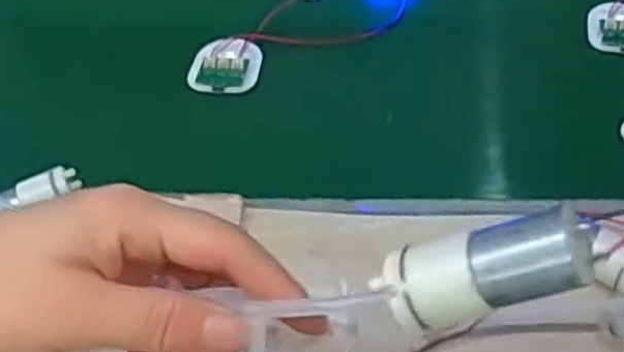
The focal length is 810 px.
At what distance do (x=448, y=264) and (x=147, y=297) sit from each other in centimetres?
9.6

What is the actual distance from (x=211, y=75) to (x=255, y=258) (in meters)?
0.324

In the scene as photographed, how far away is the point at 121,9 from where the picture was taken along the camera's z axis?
3.074 ft

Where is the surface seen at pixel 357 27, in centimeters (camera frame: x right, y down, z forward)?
(3.6, -11.7, 63.3)

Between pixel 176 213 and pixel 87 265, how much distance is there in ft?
0.106

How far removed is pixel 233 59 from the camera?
589 mm

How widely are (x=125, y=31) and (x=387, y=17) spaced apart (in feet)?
1.374

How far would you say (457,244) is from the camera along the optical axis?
240mm

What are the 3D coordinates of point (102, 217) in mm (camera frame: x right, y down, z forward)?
(-68, 13, 268)

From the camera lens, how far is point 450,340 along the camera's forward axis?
0.417 m

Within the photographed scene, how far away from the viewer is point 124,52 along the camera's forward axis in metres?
0.962

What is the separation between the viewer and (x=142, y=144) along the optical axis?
1.019 m

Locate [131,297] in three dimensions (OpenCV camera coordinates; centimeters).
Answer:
(-5.6, 3.8, 26.1)

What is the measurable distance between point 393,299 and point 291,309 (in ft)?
0.154

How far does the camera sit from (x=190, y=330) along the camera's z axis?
0.264 m

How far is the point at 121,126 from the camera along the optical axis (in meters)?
1.008

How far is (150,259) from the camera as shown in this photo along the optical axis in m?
0.278

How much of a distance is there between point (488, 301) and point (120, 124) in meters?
0.830
